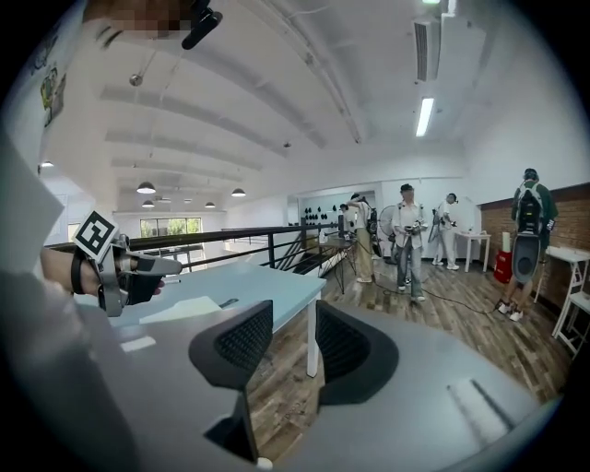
The range from the camera to the point at (324, 122) is 2.9 m.
The depth at the point at (325, 148) is 4.0 m.
Seen from the camera, the point at (337, 152) lies further off than the point at (399, 179) by about 0.9 m.
The camera is separated from the point at (324, 174) by 4.2 m.
In this image, the depth of the point at (223, 273) is roughly 0.8 m.
